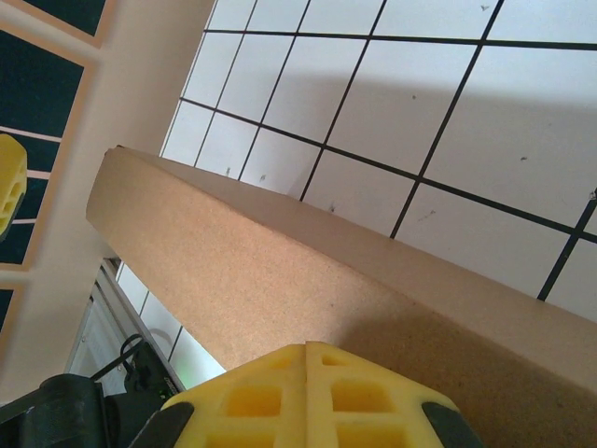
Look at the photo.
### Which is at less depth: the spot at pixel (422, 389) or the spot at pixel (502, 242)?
the spot at pixel (422, 389)

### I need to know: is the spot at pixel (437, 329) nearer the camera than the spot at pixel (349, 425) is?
no

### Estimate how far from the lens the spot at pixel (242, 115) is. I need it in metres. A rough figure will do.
0.42 m

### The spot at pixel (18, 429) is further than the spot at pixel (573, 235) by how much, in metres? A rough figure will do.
0.12 m

